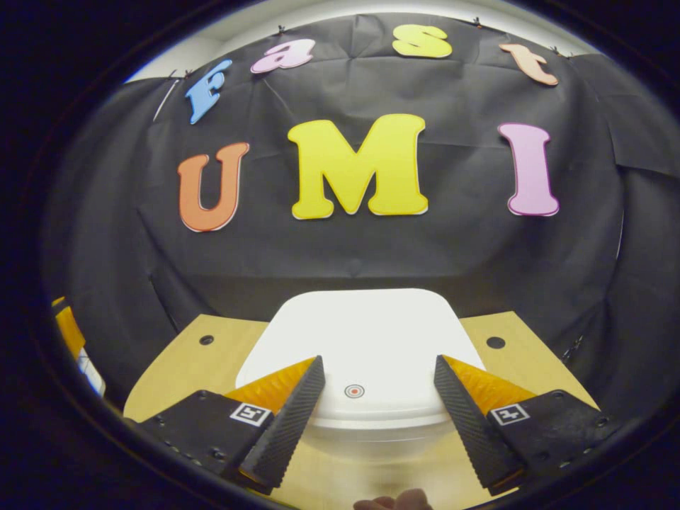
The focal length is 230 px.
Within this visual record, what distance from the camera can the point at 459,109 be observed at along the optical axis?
411 mm

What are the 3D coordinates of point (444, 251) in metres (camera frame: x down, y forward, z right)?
(-0.010, 0.521, 0.258)

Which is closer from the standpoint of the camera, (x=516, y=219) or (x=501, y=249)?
(x=516, y=219)

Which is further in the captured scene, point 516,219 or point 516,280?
point 516,280

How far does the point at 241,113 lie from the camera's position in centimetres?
53.5

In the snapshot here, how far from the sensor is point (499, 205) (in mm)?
442

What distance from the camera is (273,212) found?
0.59m

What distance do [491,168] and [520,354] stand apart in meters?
0.55

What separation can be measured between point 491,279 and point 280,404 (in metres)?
0.63

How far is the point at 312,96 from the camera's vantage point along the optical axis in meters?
0.49

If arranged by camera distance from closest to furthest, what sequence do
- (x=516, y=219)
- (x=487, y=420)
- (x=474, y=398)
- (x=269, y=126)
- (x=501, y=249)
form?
(x=487, y=420)
(x=474, y=398)
(x=516, y=219)
(x=501, y=249)
(x=269, y=126)

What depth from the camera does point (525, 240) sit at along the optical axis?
0.45 meters

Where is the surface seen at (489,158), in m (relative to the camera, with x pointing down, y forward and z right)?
(-0.282, 0.421, 0.355)

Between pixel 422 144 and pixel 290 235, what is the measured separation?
42.9cm

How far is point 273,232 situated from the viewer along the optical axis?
603 mm

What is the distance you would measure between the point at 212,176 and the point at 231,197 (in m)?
0.13

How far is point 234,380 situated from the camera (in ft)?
1.41
